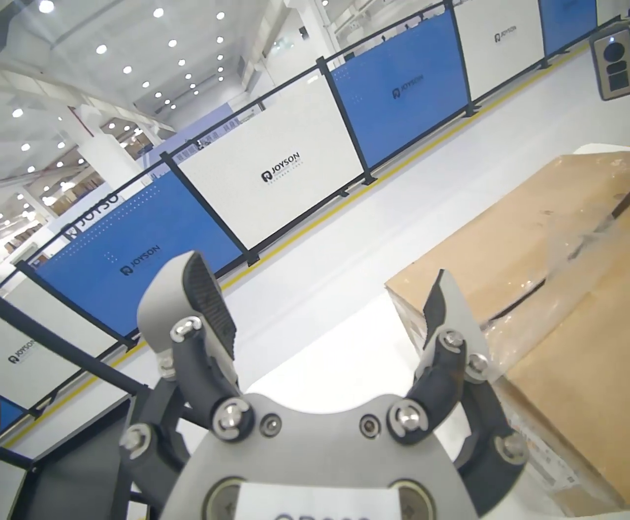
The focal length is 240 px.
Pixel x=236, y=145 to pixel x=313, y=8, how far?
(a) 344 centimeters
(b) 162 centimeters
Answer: a
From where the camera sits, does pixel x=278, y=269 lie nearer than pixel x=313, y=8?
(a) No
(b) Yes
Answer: b
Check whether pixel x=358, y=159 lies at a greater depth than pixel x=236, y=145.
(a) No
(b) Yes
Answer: b
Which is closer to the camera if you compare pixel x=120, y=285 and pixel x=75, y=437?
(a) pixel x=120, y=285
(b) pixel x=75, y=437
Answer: b
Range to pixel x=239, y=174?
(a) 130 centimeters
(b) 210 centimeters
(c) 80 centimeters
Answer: b
